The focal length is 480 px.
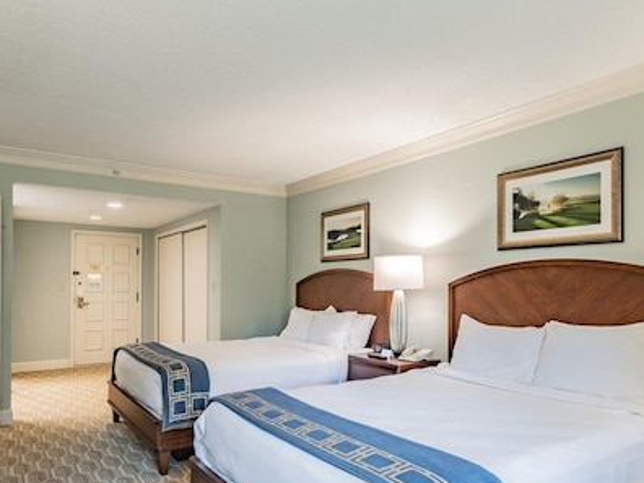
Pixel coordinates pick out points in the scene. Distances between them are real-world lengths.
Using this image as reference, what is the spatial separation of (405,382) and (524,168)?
176cm

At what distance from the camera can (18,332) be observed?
698 centimetres

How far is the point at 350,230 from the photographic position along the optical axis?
199 inches

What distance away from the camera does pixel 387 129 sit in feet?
12.9

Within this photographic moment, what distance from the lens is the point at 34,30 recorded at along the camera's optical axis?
95.8 inches

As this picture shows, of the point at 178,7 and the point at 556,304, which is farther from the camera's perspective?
the point at 556,304

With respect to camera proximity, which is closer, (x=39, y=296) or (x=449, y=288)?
(x=449, y=288)

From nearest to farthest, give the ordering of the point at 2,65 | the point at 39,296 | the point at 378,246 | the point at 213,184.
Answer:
1. the point at 2,65
2. the point at 378,246
3. the point at 213,184
4. the point at 39,296

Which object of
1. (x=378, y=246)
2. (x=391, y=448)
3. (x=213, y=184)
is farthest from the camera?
(x=213, y=184)

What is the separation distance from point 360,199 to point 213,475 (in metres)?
3.26

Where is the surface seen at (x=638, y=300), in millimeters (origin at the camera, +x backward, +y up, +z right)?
(-2766, -347, 1839)

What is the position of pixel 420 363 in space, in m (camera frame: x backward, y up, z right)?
(-3.73, -0.97, 0.78)

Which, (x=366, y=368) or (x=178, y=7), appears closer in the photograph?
(x=178, y=7)

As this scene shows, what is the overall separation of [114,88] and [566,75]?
277cm

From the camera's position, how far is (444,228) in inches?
159

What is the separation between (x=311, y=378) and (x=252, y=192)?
2.78 metres

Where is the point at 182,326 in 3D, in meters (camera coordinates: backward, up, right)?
(-6.81, -1.23, -1.99)

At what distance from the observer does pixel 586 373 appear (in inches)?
103

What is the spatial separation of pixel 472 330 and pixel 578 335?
74 cm

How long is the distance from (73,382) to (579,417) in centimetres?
611

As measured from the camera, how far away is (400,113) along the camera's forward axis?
3.55 metres

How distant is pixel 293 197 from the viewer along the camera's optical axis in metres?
6.10

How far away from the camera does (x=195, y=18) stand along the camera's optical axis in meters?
2.33
